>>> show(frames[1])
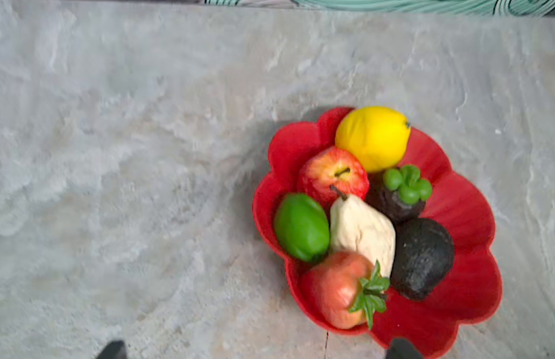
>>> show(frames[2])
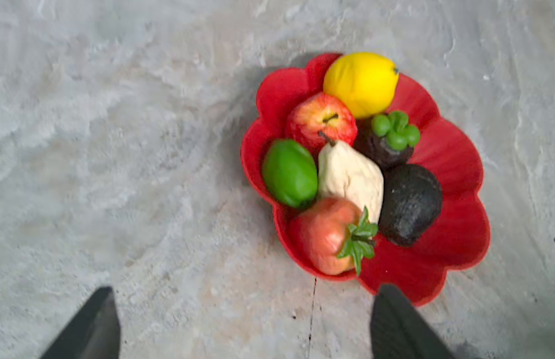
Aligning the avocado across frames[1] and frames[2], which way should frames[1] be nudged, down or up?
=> up
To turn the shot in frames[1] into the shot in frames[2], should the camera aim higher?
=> no
